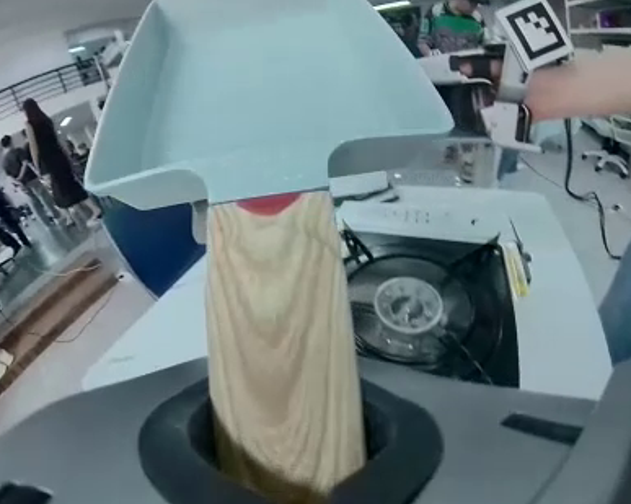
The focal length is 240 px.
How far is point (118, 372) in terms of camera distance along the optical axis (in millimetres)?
314

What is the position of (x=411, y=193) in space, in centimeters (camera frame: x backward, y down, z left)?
(-54.6, -13.0, -22.3)

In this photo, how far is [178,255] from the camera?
1.003 meters

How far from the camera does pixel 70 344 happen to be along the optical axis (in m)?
1.480

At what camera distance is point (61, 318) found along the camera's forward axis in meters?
1.478

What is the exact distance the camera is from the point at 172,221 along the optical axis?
0.966 metres

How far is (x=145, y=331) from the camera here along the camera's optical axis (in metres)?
0.376

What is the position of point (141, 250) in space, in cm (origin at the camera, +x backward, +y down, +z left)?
(-80.9, 0.8, 66.7)

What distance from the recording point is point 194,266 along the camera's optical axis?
496 millimetres

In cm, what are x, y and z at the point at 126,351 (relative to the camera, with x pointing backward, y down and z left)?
(-34.5, 18.5, 32.0)

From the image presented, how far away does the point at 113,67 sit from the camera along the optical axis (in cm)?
159.7

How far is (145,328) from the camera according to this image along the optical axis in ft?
1.255
